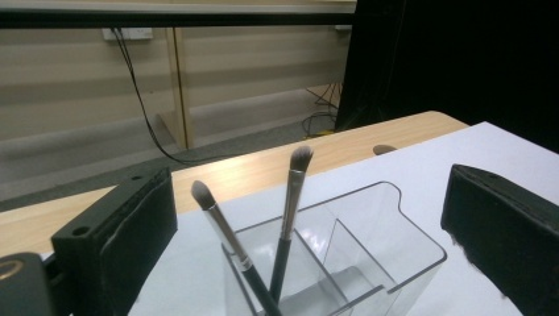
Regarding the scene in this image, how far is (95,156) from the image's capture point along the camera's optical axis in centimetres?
137.4

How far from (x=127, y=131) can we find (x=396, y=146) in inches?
55.22

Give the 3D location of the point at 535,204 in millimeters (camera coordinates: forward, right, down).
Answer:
(68, 61, 11)

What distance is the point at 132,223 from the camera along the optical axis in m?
0.068

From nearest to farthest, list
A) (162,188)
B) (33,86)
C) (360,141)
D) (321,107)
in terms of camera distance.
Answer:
(162,188) → (360,141) → (33,86) → (321,107)

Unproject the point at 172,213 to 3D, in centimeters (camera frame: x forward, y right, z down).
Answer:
(9.0, -3.4, 1.8)

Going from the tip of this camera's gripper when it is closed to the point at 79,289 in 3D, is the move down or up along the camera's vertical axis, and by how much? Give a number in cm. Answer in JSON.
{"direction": "down", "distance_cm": 1.9}

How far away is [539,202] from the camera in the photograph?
6.9 cm

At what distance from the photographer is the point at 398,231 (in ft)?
0.664

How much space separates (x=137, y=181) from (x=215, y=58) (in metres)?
1.400

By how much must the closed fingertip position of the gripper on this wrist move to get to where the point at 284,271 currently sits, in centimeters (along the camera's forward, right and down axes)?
(5.1, -0.7, 5.8)

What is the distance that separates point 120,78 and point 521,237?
1.348 metres

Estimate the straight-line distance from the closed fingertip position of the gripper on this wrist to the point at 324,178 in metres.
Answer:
0.256

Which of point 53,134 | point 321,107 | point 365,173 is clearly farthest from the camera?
point 321,107

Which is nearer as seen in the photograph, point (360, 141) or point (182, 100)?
point (360, 141)

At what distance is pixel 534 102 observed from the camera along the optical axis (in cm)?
88.2

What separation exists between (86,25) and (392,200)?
855 mm

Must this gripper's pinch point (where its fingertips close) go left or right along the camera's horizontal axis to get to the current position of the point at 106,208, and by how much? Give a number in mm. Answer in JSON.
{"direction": "left", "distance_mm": 50}

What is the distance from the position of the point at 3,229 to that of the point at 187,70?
115.5 cm

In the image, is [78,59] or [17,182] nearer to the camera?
[78,59]

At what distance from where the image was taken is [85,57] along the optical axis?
106.1 cm

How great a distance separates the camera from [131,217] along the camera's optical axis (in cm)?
6.8

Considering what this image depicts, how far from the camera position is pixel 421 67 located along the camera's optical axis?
4.062 feet

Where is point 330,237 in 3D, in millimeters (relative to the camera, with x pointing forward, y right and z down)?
(200, 35, 56)

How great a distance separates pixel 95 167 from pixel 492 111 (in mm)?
1683

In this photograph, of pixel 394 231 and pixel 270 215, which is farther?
pixel 270 215

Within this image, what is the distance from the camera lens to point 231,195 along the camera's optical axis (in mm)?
355
